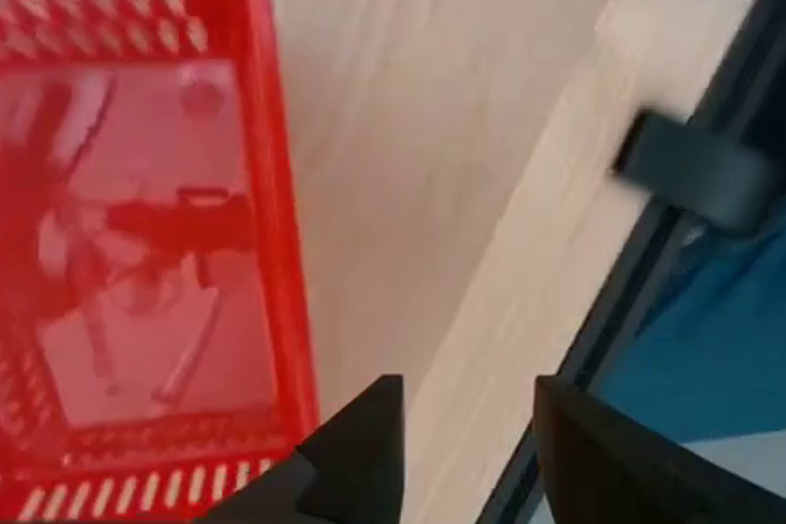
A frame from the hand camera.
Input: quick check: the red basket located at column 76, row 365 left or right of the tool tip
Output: left
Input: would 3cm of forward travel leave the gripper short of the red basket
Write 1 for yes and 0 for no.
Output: 1
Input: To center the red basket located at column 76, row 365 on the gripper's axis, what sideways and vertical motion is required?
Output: left 11.7cm and down 2.6cm
